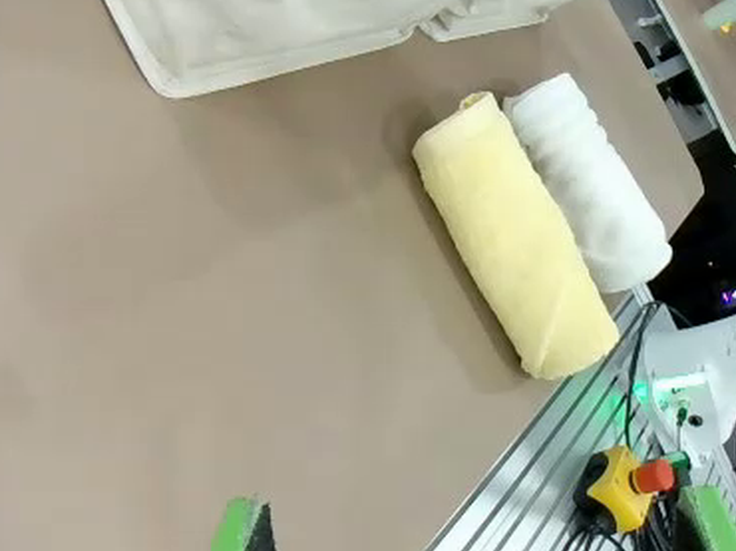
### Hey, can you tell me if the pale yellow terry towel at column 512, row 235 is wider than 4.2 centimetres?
yes

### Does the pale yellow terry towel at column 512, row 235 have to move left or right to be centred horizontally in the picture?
left

